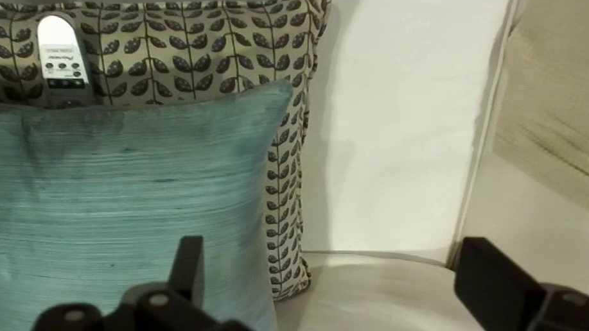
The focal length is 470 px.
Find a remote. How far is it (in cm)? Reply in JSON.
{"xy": [69, 89], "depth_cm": 45.6}
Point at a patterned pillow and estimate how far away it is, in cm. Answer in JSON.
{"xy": [174, 50], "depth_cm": 46.6}
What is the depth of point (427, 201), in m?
0.723
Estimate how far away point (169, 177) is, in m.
0.370
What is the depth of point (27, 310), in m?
0.437
